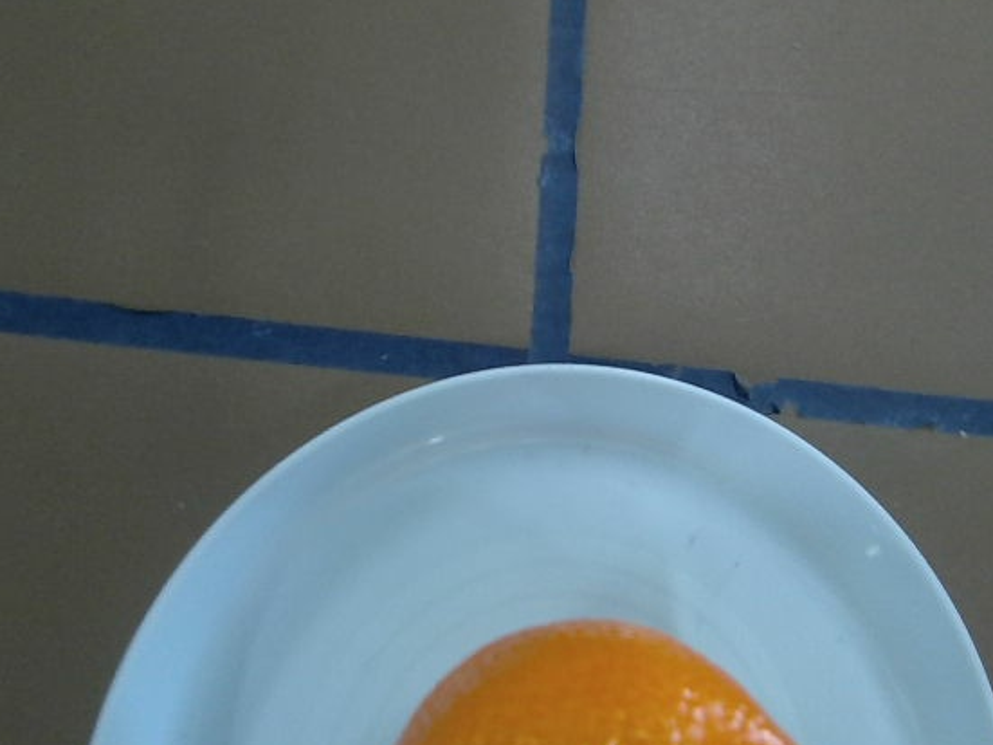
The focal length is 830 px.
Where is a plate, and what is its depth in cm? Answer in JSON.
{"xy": [537, 487], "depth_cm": 19.1}
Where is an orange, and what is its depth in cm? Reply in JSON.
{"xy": [606, 735], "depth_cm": 14.1}
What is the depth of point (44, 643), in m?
0.18
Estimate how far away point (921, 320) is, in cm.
22.0
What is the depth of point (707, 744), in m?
0.14
